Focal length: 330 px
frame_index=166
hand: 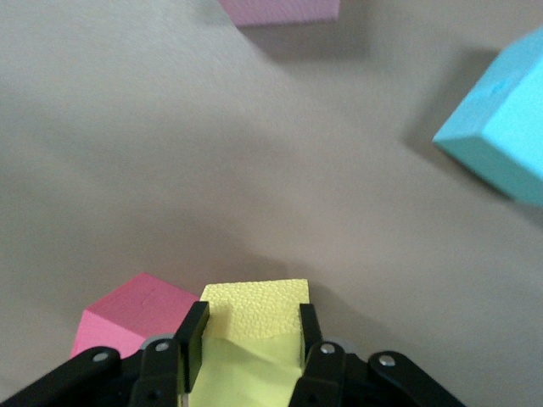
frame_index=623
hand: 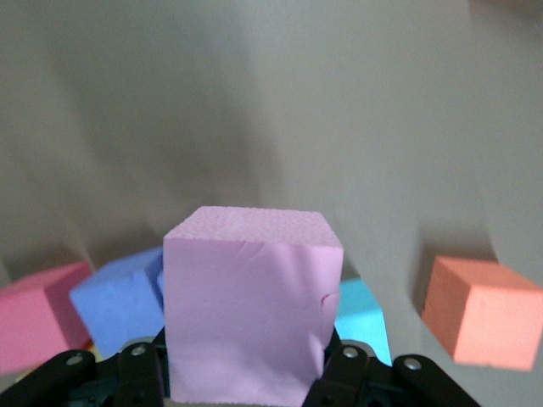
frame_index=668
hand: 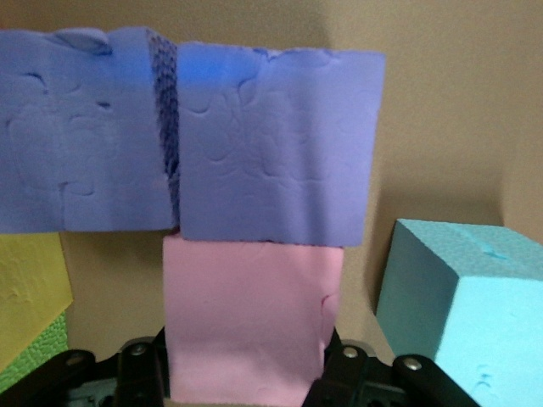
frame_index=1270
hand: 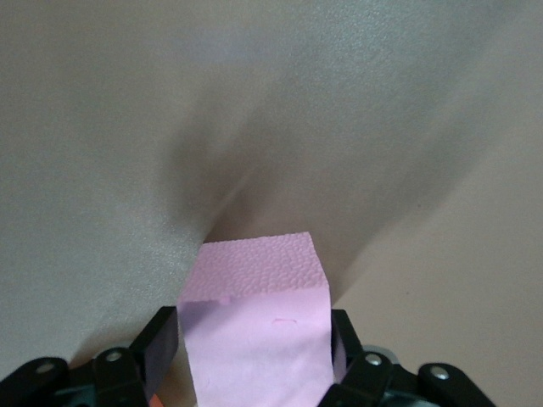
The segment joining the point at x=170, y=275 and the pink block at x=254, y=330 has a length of 3.0 inches.
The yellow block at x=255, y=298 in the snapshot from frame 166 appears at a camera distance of 6.5 inches.
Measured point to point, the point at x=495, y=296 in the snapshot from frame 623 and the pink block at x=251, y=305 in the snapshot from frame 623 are 8.2 inches apart.
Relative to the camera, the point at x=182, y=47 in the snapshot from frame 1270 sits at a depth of 6.1 inches.
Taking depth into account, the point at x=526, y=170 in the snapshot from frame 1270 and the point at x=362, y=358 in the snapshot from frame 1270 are 5.7 inches apart.
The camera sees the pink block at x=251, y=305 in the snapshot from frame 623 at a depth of 4.5 inches.
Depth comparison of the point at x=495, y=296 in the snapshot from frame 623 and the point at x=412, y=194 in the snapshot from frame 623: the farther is the point at x=412, y=194 in the snapshot from frame 623.
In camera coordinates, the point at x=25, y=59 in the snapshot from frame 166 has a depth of 8.5 inches.
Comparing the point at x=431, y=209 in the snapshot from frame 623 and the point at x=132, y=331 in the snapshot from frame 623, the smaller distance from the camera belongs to the point at x=132, y=331 in the snapshot from frame 623.
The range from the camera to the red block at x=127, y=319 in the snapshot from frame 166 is 7.0 inches.
